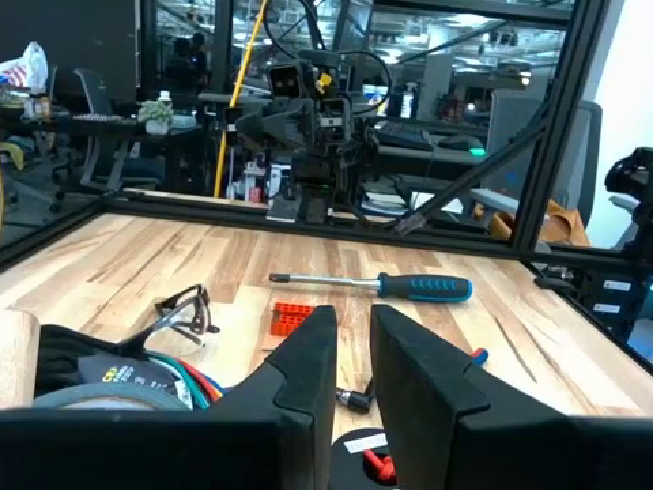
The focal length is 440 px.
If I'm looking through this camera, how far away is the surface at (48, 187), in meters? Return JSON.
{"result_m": 3.330}

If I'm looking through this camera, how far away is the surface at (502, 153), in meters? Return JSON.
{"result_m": 0.739}

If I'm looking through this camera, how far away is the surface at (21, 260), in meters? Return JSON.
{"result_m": 0.531}

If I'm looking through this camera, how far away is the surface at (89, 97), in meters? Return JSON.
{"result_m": 2.639}

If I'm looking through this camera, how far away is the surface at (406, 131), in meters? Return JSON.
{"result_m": 1.228}

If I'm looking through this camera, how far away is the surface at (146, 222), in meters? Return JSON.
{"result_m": 0.735}

